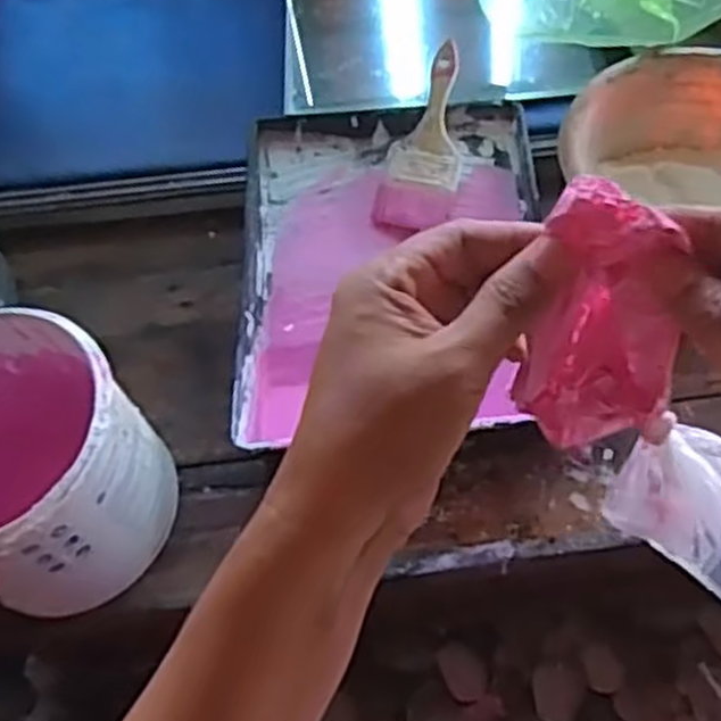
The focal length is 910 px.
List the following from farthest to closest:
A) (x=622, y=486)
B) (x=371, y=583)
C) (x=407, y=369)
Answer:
1. (x=622, y=486)
2. (x=371, y=583)
3. (x=407, y=369)

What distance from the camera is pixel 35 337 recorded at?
76.0cm

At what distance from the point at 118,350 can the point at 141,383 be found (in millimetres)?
40

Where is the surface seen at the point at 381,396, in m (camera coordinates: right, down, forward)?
(0.008, 0.011, 0.309)

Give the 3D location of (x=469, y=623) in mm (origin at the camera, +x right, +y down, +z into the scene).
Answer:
(171, 399, 1463)

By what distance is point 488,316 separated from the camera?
0.319 meters

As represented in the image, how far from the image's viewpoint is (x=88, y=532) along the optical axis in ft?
2.336

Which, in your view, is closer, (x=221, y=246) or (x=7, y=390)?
(x=7, y=390)

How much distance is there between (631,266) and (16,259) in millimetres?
752

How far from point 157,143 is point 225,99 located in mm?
95

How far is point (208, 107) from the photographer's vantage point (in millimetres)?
1074

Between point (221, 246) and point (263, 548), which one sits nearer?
point (263, 548)

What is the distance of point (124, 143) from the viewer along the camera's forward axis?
106.3 centimetres

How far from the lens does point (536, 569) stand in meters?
1.447

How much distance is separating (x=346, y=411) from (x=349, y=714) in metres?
1.215

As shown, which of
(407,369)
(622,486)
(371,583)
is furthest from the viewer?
(622,486)

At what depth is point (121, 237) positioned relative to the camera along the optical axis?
3.153 feet

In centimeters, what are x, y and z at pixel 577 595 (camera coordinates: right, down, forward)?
(33.4, 35.4, 143.5)

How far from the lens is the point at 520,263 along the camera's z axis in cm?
33.0

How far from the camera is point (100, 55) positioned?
3.561 feet

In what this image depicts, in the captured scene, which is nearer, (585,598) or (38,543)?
(38,543)

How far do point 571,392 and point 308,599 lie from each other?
0.142 m

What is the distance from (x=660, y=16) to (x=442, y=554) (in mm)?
492
